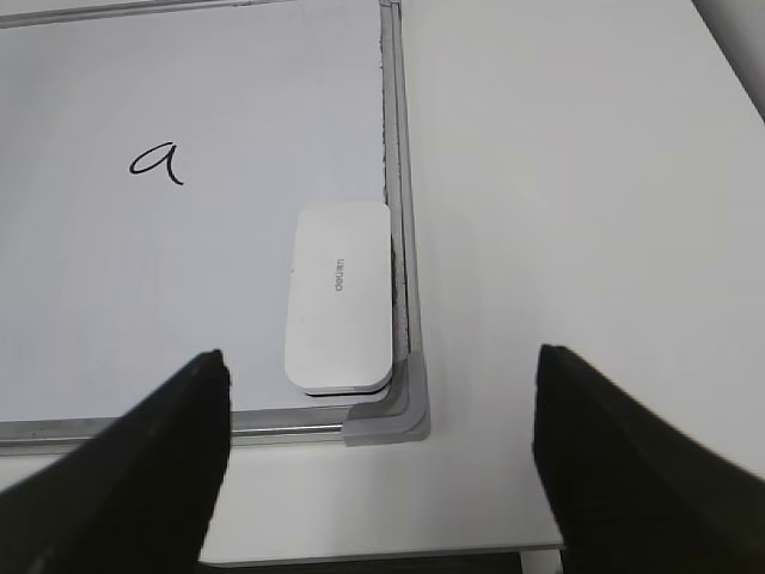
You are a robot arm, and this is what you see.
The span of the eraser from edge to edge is 6.1 centimetres.
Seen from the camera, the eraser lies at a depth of 35.1 centimetres.
